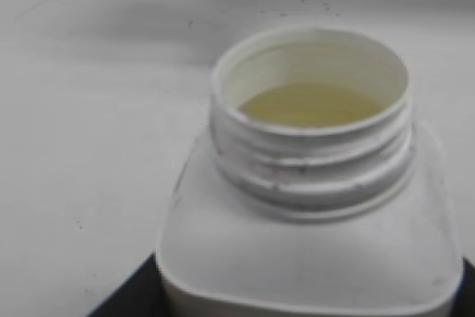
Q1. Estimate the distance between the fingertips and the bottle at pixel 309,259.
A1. About 33 millimeters.

